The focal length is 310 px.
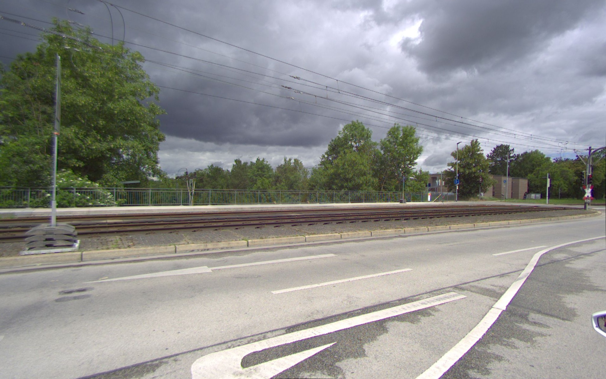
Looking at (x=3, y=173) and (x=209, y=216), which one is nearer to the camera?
(x=209, y=216)

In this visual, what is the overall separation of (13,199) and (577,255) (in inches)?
999

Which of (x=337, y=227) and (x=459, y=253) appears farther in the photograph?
(x=337, y=227)

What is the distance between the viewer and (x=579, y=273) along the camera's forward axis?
591 centimetres

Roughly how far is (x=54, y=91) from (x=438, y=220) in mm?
13821

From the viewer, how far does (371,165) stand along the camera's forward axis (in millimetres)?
42854

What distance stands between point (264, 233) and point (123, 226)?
15.5 feet

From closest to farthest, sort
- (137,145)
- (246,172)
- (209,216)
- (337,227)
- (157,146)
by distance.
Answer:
1. (337,227)
2. (209,216)
3. (137,145)
4. (157,146)
5. (246,172)

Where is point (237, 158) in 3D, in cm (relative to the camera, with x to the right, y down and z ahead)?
(-1723, -822, 7906)

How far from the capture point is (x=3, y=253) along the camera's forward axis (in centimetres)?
604

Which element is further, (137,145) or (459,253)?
(137,145)

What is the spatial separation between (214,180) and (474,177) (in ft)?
174

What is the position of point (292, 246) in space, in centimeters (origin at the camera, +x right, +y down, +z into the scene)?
(-35, 141, 840)

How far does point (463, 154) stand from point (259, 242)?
166ft

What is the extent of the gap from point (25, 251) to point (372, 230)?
920 centimetres

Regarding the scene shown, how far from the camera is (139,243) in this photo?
738 centimetres

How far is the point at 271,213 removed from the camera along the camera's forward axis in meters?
14.5

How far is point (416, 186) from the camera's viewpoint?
4455cm

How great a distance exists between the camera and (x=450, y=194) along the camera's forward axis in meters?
52.2

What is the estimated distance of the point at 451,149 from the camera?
172ft

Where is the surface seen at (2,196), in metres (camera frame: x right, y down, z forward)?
(-17.00, 0.27, 17.46)

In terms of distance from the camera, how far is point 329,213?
1523 centimetres

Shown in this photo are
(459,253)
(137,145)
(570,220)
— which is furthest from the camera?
(137,145)
